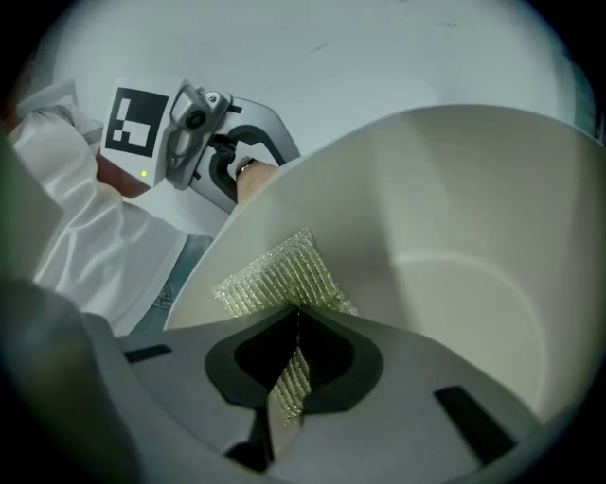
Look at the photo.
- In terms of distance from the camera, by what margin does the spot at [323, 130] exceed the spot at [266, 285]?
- 231 mm
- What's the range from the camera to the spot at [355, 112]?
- 300 mm
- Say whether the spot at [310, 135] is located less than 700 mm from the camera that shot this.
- Yes
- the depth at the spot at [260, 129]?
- 106 mm
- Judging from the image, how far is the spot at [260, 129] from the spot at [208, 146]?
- 51 mm
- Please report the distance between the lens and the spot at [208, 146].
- 105 mm
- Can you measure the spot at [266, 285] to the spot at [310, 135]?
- 424 mm
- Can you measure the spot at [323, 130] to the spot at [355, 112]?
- 105 mm
